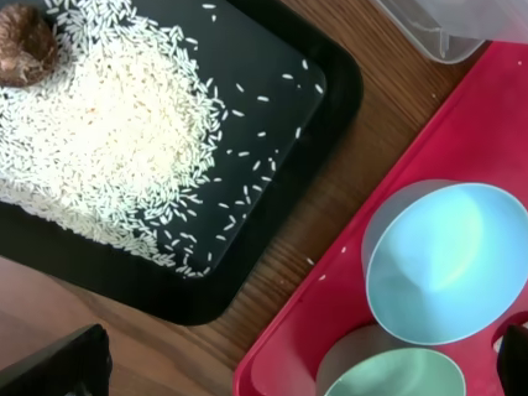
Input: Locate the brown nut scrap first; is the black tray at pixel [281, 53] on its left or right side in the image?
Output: Right.
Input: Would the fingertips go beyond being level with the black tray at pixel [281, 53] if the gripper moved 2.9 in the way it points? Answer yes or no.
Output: No.
